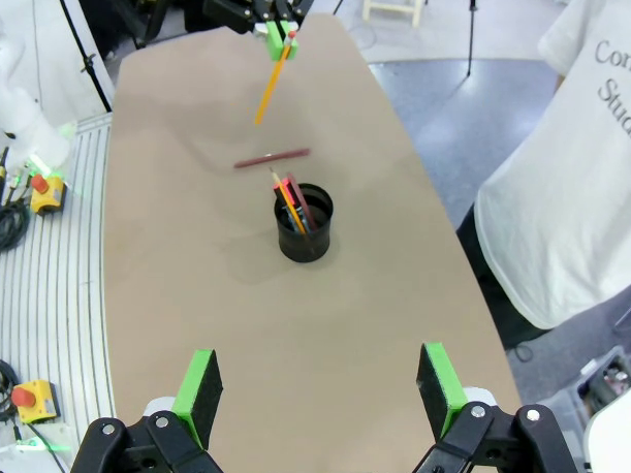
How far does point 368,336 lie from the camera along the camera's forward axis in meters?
0.532

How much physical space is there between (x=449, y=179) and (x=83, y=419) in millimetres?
1849

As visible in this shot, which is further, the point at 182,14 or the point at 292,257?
the point at 182,14

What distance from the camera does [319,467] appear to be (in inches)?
17.46

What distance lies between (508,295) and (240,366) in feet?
1.717

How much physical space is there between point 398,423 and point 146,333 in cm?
39.9

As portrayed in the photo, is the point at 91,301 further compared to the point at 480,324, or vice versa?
the point at 91,301

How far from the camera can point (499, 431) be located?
8.4 cm

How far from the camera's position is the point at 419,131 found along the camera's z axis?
2.006 m

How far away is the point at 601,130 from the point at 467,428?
505mm

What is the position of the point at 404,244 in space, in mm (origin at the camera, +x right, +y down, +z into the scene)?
(145, 12, 603)

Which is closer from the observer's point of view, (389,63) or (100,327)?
(100,327)

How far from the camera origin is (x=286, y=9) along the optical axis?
0.342 meters

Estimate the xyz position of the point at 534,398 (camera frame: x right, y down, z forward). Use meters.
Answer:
(0.938, 0.683, 1.308)

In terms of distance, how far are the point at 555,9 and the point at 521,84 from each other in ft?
6.677

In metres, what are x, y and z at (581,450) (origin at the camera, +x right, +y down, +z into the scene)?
(1.107, 0.875, 1.079)

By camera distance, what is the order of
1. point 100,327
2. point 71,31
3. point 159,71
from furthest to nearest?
point 71,31 → point 159,71 → point 100,327

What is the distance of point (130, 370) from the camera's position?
1.634 ft

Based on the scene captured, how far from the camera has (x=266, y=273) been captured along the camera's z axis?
0.577m

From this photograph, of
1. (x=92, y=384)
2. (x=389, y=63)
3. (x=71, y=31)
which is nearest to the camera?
(x=92, y=384)

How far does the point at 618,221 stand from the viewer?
0.405 meters

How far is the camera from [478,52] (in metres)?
2.422

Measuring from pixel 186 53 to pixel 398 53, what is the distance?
1937mm
